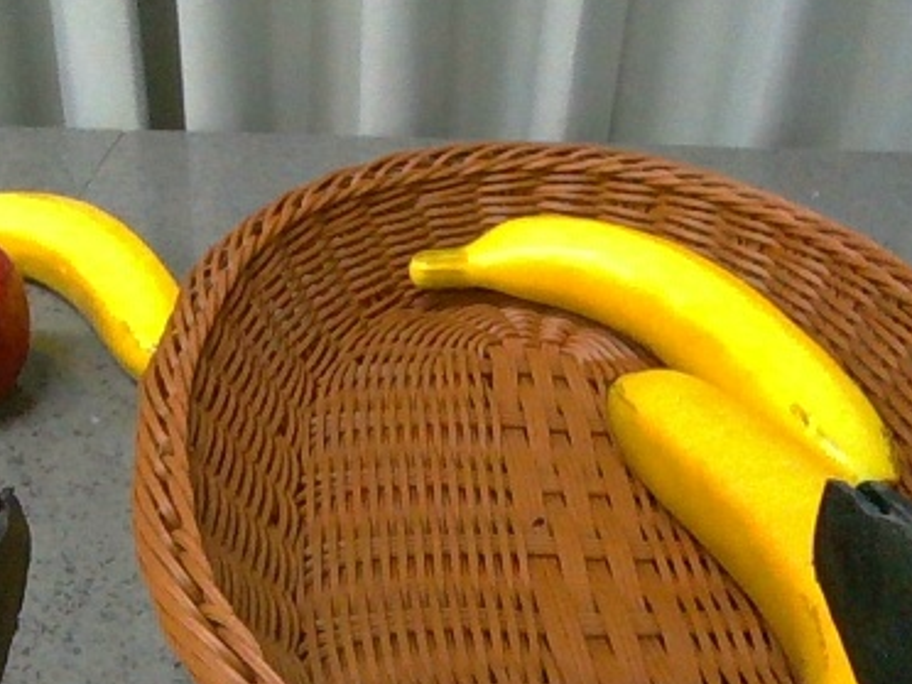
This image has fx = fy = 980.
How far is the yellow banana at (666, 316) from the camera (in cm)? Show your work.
Physical span ~ 16.1 cm
Opposite edges: (481, 235), (874, 407)
Span in the image = sqrt((874 - 481)**2 + (407 - 235)**2) = 429 px
Distance from the camera = focal length * physical span / span in the image = 980 * 16.1 / 429 = 36.8 cm
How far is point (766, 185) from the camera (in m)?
0.577
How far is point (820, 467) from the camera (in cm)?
28.5
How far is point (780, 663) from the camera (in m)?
0.264
